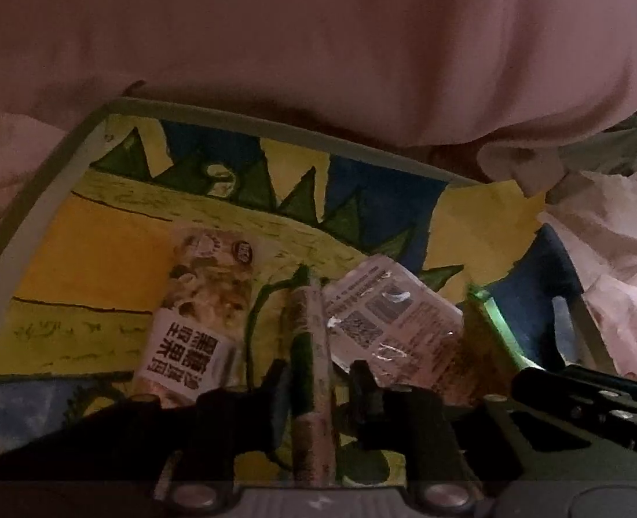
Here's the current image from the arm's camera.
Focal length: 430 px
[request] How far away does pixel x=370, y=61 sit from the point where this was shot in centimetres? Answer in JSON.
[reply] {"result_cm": 38.0}
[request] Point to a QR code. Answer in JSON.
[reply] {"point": [357, 329]}
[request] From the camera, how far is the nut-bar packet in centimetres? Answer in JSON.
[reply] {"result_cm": 16.5}
